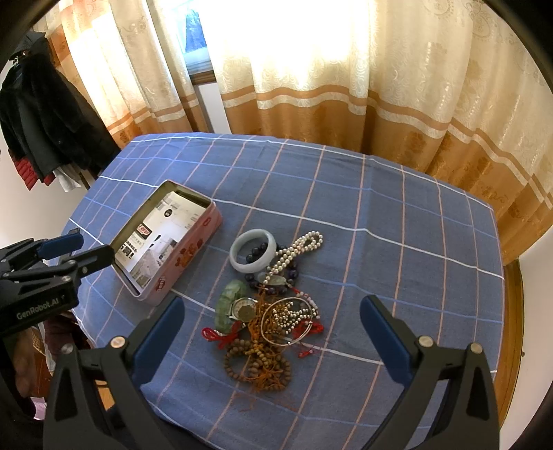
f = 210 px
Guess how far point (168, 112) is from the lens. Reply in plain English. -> Estimated at 743 mm.
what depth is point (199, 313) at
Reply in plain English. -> Looks like 283 mm.
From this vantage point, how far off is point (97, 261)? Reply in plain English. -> Close to 125 mm.
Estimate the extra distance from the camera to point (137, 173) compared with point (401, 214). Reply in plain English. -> Just about 167 mm.
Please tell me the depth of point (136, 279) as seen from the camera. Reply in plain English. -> Estimated at 322 mm.
